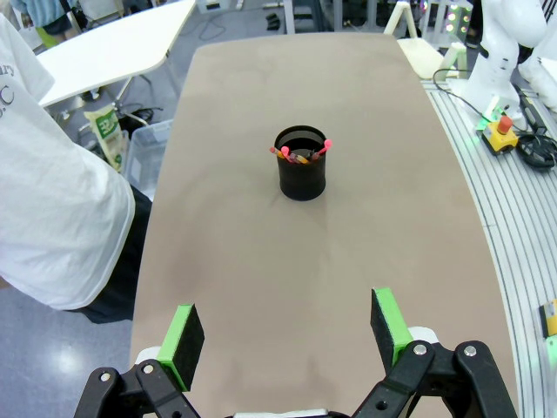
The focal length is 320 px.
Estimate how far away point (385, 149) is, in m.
0.58
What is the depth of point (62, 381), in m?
1.23
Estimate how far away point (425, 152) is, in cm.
57.2
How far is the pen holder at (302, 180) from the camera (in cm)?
53.2
